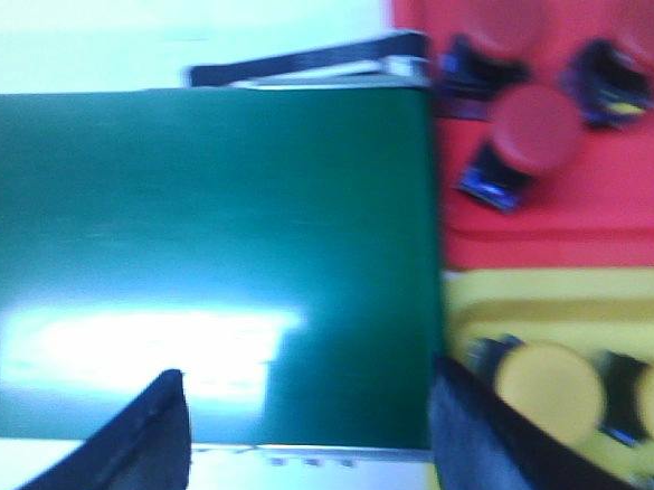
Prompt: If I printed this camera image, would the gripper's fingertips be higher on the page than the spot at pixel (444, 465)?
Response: yes

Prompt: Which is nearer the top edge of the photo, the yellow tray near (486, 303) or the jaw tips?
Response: the yellow tray near (486, 303)

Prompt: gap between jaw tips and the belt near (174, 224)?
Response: 0.138 meters

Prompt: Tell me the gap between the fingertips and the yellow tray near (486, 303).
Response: 0.176 meters

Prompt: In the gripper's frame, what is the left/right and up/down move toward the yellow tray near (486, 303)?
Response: right 0.085 meters and down 0.046 meters

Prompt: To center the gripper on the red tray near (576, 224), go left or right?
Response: right

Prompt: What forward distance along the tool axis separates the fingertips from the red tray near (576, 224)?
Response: 0.189 meters

